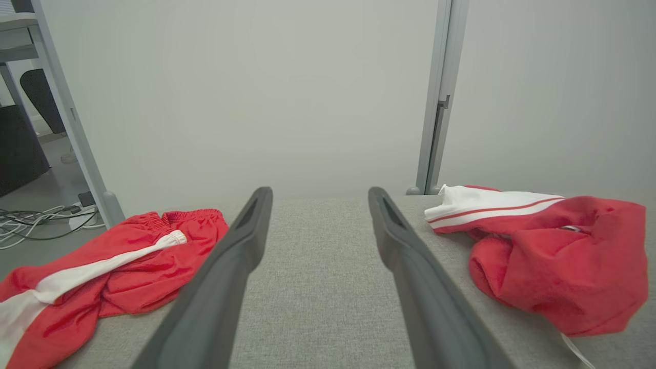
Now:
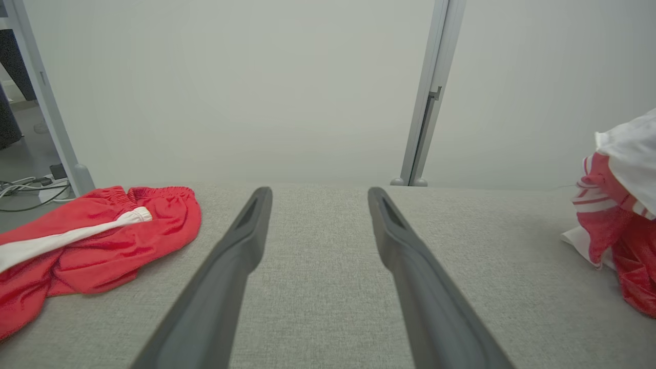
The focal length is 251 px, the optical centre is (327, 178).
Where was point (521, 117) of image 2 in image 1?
[532, 118]
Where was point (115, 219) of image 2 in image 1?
[154, 243]
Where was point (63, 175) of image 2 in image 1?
[91, 202]
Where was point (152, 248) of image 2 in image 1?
[191, 268]
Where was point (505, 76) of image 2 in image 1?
[512, 80]
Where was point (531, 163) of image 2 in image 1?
[547, 164]
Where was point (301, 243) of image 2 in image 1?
[326, 257]
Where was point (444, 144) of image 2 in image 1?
[456, 151]
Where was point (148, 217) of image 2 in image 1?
[184, 239]
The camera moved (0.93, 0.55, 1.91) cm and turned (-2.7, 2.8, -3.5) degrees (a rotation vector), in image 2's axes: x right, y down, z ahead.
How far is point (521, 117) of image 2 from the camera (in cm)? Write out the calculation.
Same point in image 1: (532, 118)
Lens distortion: small
Corrected for the turn = (532, 118) rotated by (2.7, -2.8, 3.5) degrees = (518, 120)
Shift in x = 518 - 521 = -3 px, too small to triangulate
Estimated depth ≈ 65.6 cm
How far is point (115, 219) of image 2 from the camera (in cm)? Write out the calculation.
Same point in image 1: (154, 243)
Lens distortion: too large to triangulate
Estimated depth ≈ 28.0 cm
